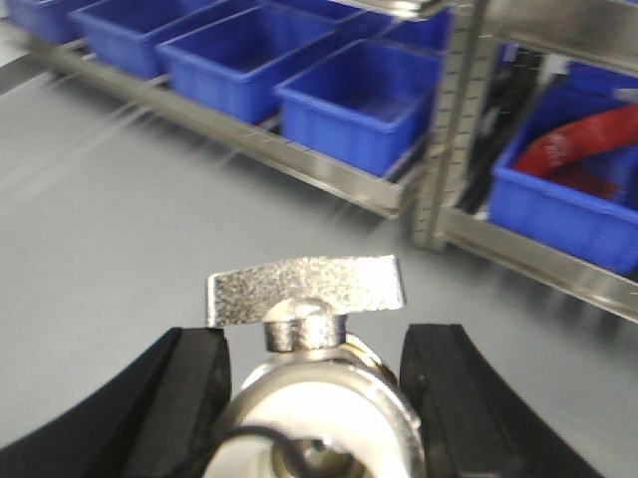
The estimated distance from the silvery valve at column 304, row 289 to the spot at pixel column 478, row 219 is one hundred nineteen centimetres.
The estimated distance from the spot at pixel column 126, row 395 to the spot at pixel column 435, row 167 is one hundred sixteen centimetres.
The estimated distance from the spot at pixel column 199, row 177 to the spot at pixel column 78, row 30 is seventy-nine centimetres.
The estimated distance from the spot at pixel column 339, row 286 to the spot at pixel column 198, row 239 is one hundred fifty-one centimetres.
